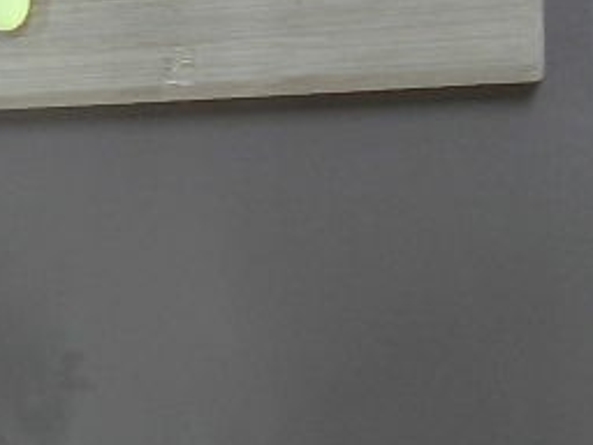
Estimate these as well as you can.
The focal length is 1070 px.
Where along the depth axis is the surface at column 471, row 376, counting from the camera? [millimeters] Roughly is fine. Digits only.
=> 408
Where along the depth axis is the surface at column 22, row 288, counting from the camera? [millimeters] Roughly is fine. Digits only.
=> 461
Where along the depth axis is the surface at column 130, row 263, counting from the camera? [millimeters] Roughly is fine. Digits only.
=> 450
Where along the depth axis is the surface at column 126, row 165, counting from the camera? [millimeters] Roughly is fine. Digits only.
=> 458
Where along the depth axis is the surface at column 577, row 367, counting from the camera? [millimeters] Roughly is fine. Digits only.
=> 399
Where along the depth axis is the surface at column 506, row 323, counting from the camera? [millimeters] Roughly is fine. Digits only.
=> 408
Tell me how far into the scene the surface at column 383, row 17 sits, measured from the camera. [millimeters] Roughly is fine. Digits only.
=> 423
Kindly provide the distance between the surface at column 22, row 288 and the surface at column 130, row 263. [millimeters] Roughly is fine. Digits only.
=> 52
